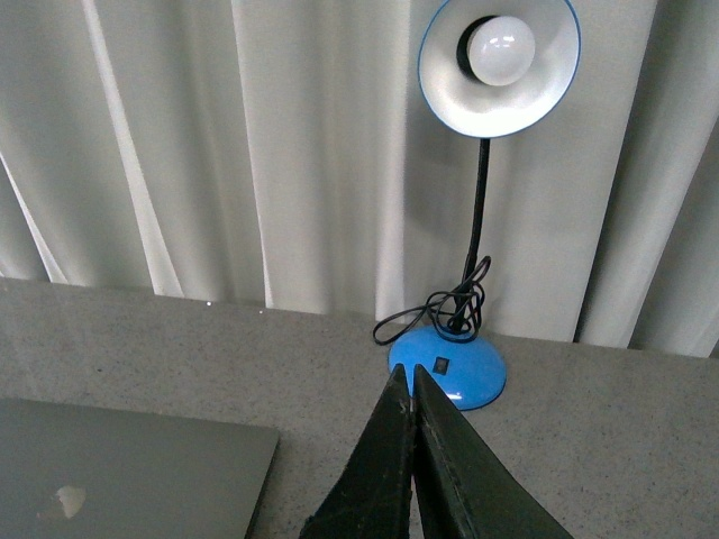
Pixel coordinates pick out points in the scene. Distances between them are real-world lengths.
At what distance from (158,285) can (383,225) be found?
0.35m

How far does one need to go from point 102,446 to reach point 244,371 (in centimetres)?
15.9

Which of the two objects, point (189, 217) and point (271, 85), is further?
point (189, 217)

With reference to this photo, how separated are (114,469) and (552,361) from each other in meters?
0.49

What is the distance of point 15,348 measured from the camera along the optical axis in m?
0.55

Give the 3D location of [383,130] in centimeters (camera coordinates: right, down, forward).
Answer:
(2.6, -15.8, 48.8)

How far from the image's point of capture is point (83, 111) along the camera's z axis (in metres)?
0.55

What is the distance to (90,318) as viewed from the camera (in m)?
0.61

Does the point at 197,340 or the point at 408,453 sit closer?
the point at 408,453

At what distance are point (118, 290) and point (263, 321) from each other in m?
0.25

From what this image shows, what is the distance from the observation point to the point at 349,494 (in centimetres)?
6.5

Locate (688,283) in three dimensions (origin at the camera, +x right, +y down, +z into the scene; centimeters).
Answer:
(39.4, 1.0, 53.3)

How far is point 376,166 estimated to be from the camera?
0.53 metres

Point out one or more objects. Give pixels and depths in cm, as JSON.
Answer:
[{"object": "blue desk lamp", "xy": [451, 366], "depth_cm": 49.9}]

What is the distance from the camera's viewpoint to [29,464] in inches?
15.82

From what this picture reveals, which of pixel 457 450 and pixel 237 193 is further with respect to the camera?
pixel 237 193

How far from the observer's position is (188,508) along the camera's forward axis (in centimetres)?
36.8

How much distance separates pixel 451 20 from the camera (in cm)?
33.6
